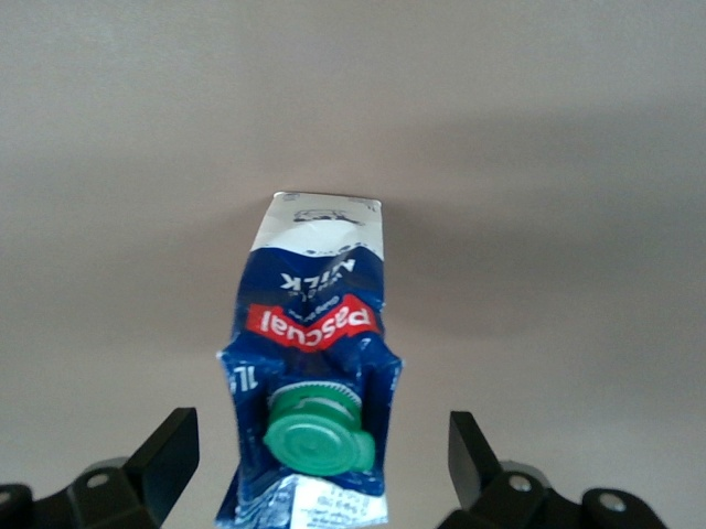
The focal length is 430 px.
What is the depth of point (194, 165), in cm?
29.0
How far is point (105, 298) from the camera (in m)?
0.34
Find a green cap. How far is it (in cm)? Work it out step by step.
Pixel: (314, 435)
Opposite edges: (268, 428), (361, 428)
Size in pixels = 361 - 268 = 93 px
Physical size ~ 2.9 cm
Distance from the camera = focal length * physical size / size in pixels = 430 * 2.9 / 93 = 13.4 cm
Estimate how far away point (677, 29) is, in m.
0.25
